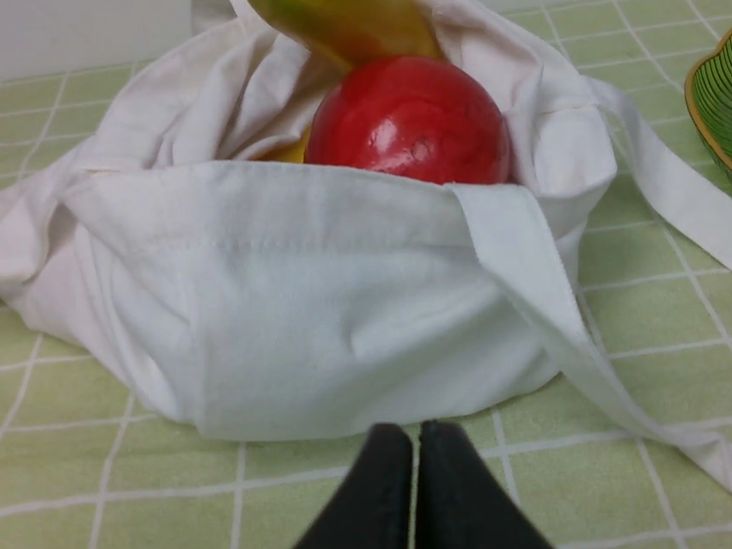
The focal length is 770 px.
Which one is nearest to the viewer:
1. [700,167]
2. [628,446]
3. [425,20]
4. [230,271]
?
[230,271]

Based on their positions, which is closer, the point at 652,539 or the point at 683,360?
the point at 652,539

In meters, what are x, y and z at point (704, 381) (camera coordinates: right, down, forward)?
(0.125, 0.039, 0.282)

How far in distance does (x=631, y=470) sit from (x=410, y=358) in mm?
86

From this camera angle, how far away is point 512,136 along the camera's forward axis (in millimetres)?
290

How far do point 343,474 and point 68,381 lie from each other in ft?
0.413

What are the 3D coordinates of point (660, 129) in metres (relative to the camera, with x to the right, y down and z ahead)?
(0.156, -0.077, 0.409)

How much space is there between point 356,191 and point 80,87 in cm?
34.7

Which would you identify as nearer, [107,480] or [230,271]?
[230,271]

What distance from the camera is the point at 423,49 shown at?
1.001ft

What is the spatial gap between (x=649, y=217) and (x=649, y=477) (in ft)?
0.463

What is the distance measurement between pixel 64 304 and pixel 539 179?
184mm

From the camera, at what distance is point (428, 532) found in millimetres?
95

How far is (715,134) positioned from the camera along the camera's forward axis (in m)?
0.369

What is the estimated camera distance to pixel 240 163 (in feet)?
0.721

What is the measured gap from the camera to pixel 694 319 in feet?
1.005

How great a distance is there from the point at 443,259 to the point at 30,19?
38.1cm

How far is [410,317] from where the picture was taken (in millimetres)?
242

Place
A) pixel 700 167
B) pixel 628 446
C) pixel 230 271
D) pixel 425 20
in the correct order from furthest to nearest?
pixel 700 167 > pixel 425 20 > pixel 628 446 > pixel 230 271

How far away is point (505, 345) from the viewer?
0.266 meters

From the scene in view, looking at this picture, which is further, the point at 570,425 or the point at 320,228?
the point at 570,425

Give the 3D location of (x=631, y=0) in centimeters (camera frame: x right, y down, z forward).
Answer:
(18.2, -18.8, 53.2)

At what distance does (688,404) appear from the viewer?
10.86 inches
